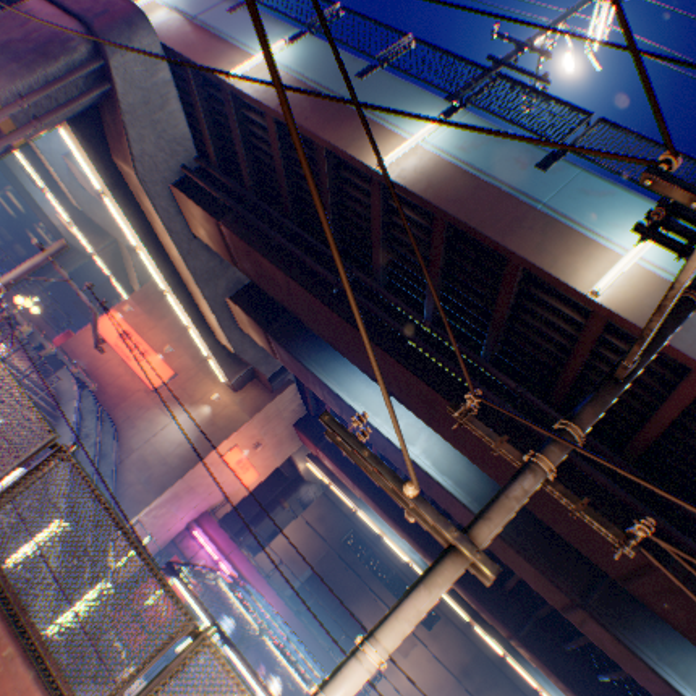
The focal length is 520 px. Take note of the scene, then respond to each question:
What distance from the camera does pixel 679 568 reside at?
901cm

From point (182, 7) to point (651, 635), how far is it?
2139 centimetres

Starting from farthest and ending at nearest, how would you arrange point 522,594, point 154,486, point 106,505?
point 154,486 → point 522,594 → point 106,505

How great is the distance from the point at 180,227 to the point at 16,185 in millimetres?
41186

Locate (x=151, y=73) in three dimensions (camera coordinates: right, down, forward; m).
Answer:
(-5.18, -7.17, 14.75)

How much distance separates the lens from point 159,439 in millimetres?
26802

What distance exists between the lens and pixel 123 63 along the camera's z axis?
46.4ft

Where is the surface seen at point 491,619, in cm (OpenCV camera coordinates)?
(706, 1338, 2402)

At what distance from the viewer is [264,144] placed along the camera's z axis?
1446cm

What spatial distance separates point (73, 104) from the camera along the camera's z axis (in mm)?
14112

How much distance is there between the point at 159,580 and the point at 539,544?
513 inches

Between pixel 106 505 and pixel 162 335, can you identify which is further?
pixel 162 335

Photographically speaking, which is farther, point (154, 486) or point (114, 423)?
point (114, 423)

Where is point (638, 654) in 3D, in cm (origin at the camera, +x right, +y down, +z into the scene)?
(768, 811, 1266)

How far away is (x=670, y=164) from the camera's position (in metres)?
3.24

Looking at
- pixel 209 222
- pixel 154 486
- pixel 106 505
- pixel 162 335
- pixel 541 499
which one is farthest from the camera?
pixel 162 335

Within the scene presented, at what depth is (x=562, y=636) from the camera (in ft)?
73.3

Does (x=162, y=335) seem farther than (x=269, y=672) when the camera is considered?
Yes

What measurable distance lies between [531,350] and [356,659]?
28.2 ft

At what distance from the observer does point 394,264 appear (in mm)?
13009

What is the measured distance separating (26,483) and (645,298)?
8.88 metres

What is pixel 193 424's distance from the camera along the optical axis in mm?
27052

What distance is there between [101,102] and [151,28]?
2.58 meters
